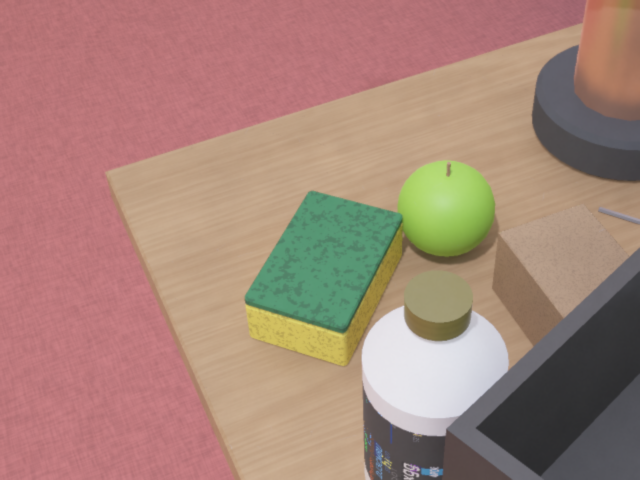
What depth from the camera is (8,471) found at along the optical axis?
1442 millimetres

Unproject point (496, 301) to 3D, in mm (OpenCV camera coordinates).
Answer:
(108, 38, 635)

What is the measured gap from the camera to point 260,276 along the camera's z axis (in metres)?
0.608

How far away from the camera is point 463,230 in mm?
627

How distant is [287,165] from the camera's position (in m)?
0.729

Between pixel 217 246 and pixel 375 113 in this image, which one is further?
pixel 375 113

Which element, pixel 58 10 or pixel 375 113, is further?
pixel 58 10

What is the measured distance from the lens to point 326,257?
2.021 ft

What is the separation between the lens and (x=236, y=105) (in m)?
1.980

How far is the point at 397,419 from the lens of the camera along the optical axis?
1.547 feet

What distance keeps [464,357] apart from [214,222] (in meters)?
0.278

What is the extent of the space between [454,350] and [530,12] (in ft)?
5.944

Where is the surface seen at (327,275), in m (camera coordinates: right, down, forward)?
(0.004, 0.021, 0.606)

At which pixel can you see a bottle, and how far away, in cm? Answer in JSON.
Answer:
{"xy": [424, 376], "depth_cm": 45.8}

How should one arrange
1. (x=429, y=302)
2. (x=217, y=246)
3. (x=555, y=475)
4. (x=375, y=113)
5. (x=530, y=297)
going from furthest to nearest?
(x=375, y=113)
(x=217, y=246)
(x=530, y=297)
(x=555, y=475)
(x=429, y=302)

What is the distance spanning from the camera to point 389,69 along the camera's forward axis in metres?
2.037

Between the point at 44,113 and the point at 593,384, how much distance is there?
1635 millimetres

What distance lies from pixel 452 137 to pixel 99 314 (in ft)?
3.321
